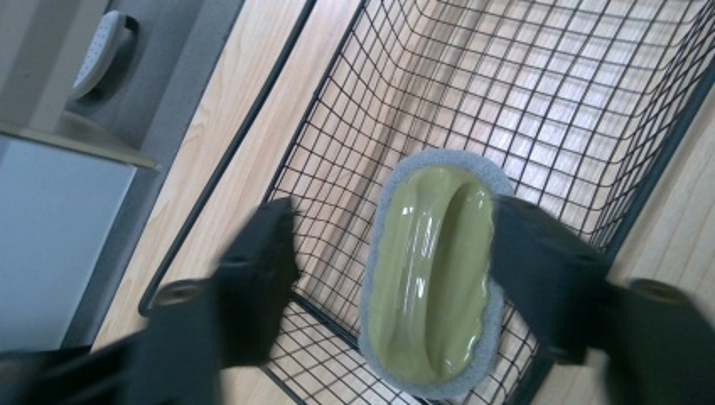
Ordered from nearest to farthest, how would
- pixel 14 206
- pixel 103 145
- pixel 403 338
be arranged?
pixel 403 338, pixel 14 206, pixel 103 145

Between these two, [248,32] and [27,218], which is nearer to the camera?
[248,32]

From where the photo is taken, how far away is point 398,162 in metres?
0.251

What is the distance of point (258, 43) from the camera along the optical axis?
0.330 meters

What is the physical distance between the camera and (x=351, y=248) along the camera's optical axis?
25.6 cm

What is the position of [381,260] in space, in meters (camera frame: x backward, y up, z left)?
(-0.205, -0.032, -0.013)

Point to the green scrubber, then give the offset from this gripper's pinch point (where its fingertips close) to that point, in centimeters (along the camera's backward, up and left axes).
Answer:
(434, 275), offset (-7.5, -3.0, -3.0)

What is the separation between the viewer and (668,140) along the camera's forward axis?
0.120 metres

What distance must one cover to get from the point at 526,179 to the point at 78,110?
2023 mm

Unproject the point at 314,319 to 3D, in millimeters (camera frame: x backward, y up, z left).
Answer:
(-260, -83, 31)

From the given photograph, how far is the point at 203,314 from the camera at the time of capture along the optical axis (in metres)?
0.062

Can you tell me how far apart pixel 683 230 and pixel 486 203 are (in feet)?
0.303

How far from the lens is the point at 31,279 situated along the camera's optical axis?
3.787 ft

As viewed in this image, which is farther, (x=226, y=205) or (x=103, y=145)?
(x=103, y=145)

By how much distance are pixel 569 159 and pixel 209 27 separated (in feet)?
4.605

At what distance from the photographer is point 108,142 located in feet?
4.407

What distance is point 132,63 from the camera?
1.511 meters

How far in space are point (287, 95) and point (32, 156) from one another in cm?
112.4
